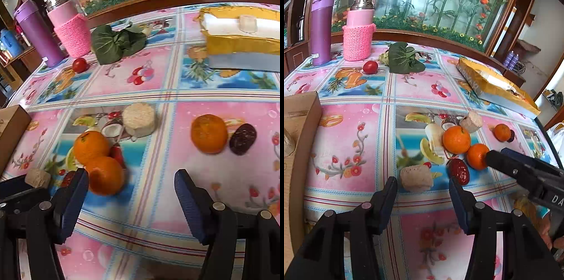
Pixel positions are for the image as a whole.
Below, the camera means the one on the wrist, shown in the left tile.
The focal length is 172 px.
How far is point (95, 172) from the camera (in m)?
0.129
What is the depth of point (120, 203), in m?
0.133
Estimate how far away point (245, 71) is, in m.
0.173
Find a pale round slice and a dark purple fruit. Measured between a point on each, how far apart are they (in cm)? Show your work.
Pale round slice: pixel (139, 119), depth ≈ 15.6 cm
Dark purple fruit: pixel (243, 139), depth ≈ 11.3 cm
Difference in the image plane ≈ 8.1 cm
Depth difference = 15.6 - 11.3 = 4.3 cm
Distance = √(difference in the image plane² + depth difference²) = √(8.1² + 4.3²) = 9.2 cm
